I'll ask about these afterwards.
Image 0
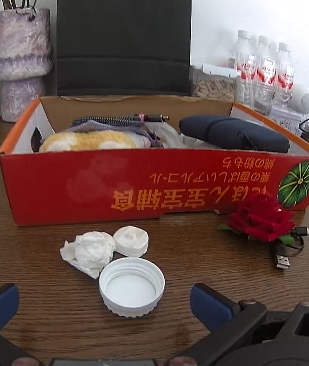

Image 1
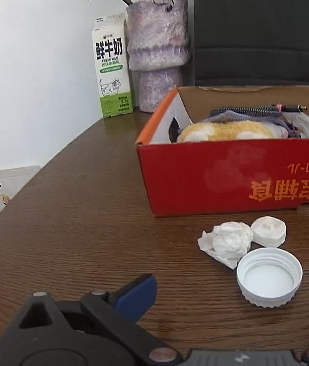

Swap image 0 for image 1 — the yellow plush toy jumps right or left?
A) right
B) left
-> A
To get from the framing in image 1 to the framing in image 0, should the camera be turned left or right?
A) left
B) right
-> B
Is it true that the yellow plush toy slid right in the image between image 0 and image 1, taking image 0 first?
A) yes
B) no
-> A
